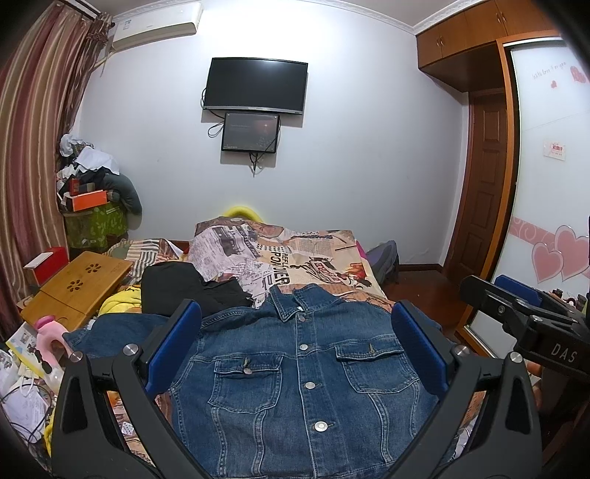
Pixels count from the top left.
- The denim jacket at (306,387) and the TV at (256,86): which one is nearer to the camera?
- It's the denim jacket.
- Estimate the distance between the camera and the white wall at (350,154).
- 1.65 m from the camera.
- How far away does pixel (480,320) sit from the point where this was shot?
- 0.99 m, roughly.
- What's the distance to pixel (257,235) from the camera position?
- The depth is 0.98 m.
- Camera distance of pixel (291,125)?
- Maybe 1.52 m.
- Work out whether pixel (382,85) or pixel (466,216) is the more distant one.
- Pixel (466,216) lies farther out.
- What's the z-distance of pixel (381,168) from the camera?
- Roughly 1.72 m from the viewpoint.
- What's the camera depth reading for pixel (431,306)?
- It's 1.53 m away.
